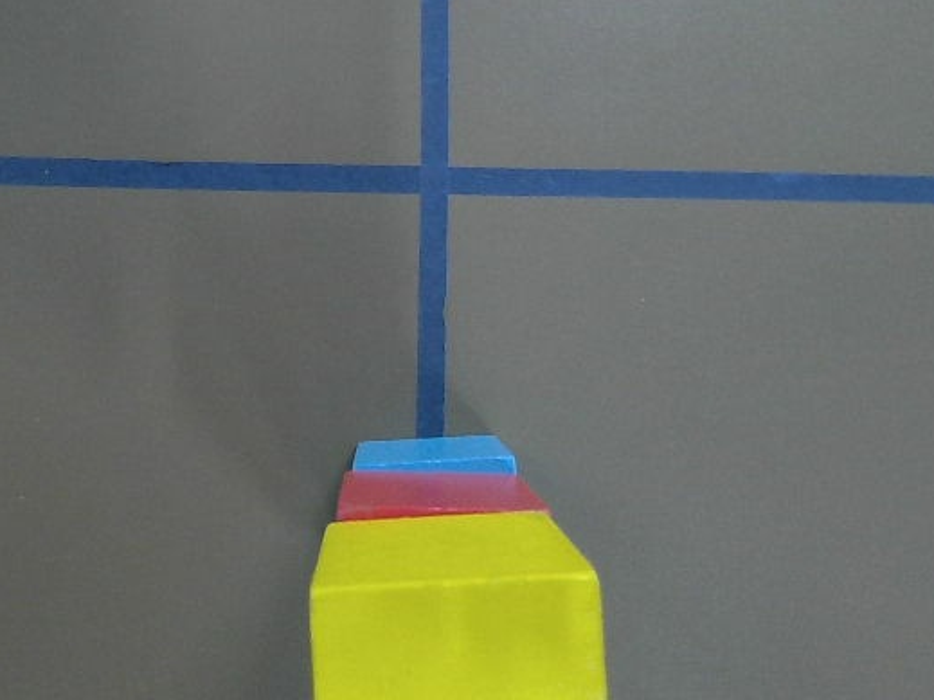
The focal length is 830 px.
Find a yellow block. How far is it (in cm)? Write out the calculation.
Pixel: (463, 605)
Opposite edges: (312, 606), (600, 606)
Size in pixels = 600 − 312 = 288 px
Physical size ≈ 5.2 cm
Depth = focal length × physical size ÷ size in pixels = 830 × 5.2 ÷ 288 = 15.0 cm
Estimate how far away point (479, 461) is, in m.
0.246
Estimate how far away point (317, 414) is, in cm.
29.3
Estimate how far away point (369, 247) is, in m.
0.296
